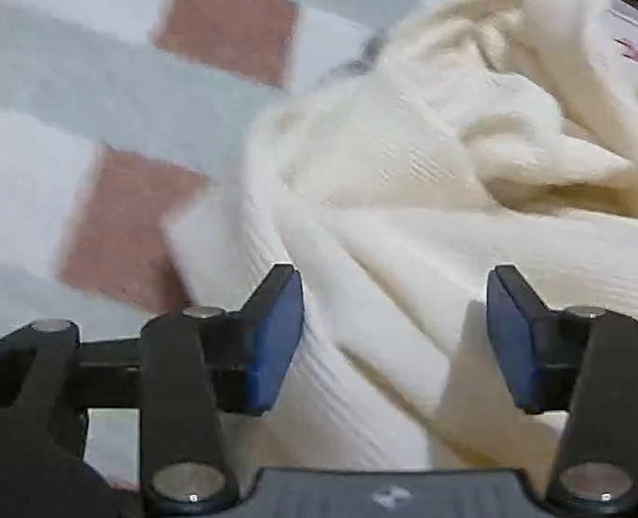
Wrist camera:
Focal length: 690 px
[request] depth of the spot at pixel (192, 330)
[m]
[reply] 0.110
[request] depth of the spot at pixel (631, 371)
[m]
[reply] 0.090
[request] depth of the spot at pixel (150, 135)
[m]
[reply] 0.304
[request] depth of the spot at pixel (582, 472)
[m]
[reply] 0.068
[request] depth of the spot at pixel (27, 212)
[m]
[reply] 0.266
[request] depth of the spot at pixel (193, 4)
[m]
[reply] 0.357
